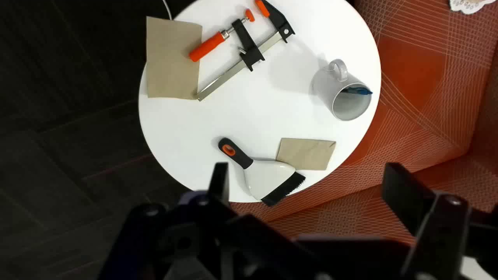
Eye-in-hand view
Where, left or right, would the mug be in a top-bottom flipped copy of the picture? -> right
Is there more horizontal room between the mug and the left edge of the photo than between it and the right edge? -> yes
